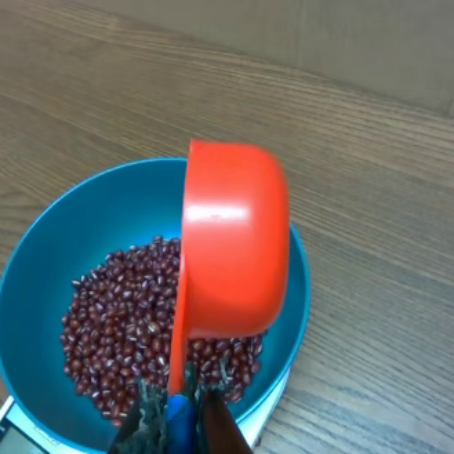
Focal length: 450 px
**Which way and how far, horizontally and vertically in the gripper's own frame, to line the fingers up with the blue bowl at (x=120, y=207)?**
5 cm left / 3 cm down

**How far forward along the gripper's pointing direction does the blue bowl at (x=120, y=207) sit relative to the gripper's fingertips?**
approx. 21 cm

